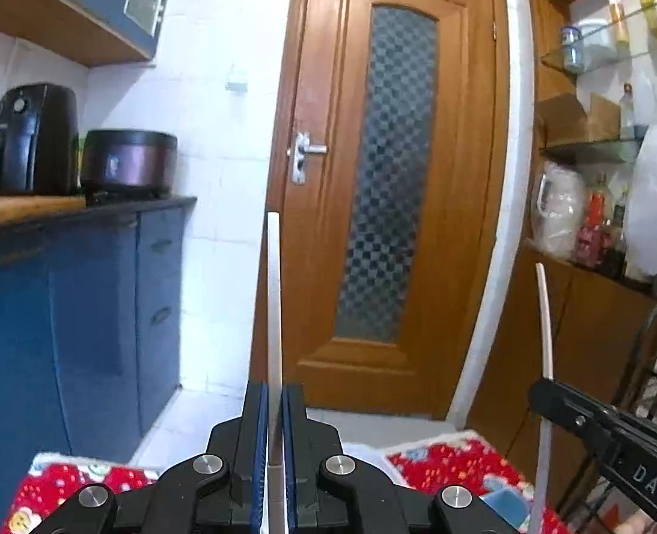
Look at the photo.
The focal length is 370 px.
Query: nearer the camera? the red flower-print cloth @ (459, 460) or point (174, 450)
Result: red flower-print cloth @ (459, 460)
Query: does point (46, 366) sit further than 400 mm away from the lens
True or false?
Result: true
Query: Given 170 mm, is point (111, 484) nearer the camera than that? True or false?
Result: false
